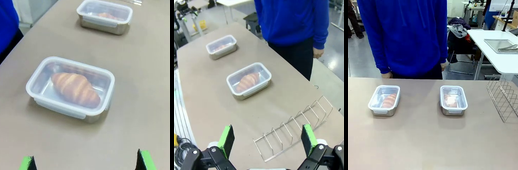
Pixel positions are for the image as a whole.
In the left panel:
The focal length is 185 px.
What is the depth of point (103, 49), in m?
0.576
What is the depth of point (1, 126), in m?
0.425
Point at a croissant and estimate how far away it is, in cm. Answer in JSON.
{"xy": [75, 88], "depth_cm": 43.6}
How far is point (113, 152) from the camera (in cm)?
39.6
